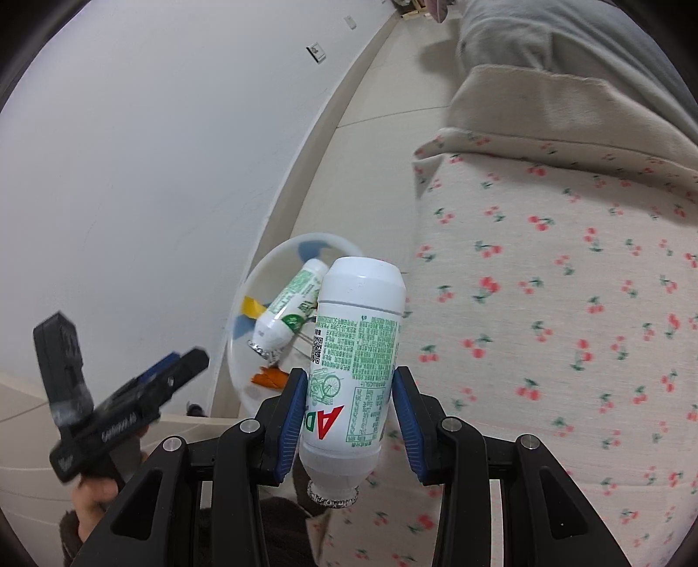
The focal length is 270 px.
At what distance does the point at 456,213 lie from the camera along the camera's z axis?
0.601 ft

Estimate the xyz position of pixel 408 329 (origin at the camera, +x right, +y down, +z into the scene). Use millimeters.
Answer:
(40, 16, 181)

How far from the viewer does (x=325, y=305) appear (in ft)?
0.340

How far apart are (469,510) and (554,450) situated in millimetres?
124

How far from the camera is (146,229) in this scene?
423mm

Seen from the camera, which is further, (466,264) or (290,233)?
(290,233)

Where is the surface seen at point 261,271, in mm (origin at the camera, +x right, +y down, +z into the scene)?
(-99, -39, 286)

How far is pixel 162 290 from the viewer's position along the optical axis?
18.78 inches

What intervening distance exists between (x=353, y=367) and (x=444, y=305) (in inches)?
3.92

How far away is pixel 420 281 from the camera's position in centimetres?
18.7

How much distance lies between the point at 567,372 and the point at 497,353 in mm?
49

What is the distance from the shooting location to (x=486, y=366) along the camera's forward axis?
0.486ft

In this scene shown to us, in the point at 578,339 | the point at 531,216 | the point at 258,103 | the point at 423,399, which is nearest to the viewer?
the point at 423,399

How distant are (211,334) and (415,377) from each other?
1.861 feet

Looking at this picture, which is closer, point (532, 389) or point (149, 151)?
point (532, 389)

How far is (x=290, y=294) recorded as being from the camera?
0.850 ft

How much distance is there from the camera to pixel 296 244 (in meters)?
0.277
